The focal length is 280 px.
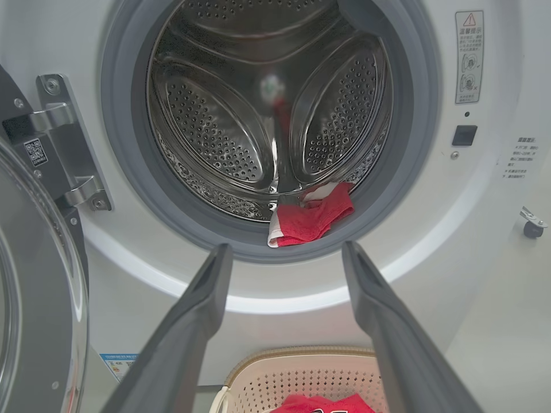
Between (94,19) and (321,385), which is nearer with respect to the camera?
(94,19)

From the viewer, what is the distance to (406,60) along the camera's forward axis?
23.5 cm

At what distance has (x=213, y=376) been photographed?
0.42 metres

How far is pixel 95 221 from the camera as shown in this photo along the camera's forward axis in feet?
0.99

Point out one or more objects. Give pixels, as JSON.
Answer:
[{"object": "steel drum", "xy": [270, 115]}]

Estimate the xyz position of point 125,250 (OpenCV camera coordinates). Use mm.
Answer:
(-170, 51, 320)

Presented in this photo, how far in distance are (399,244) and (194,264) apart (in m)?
0.25

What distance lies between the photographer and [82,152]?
263mm

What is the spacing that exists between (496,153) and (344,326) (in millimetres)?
280

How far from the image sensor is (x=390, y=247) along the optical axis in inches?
12.77

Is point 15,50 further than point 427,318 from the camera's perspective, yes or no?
No

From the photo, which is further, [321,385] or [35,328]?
[321,385]

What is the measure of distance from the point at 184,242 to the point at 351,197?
198 mm

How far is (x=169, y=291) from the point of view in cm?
33.9

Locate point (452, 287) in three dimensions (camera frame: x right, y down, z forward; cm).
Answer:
(23.1, 10.5, 34.9)

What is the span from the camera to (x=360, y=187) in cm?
31.2

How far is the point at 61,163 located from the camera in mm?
256

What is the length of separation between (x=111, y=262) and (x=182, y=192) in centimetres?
11.0
